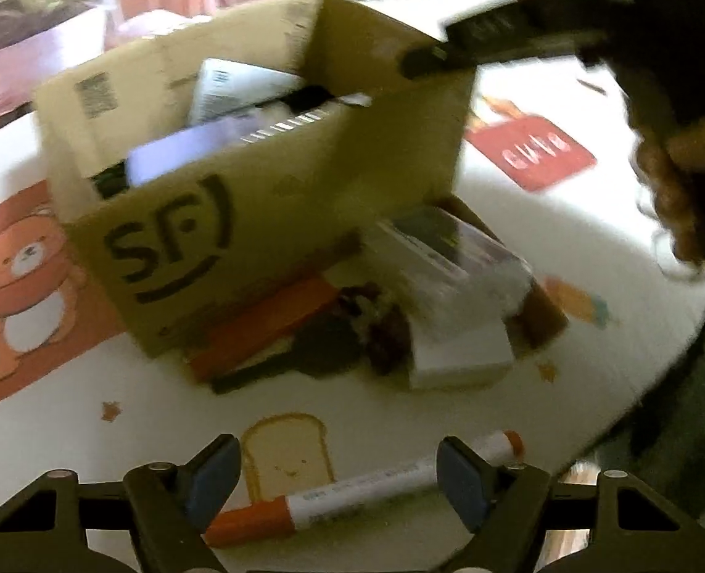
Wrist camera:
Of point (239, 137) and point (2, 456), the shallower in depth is point (2, 456).
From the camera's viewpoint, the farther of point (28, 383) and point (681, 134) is point (28, 383).
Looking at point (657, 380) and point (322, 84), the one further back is point (322, 84).
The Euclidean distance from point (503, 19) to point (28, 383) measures 27.6 cm.
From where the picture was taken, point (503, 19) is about 13.8 cm away.
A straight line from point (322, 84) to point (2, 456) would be 31.0 cm long.
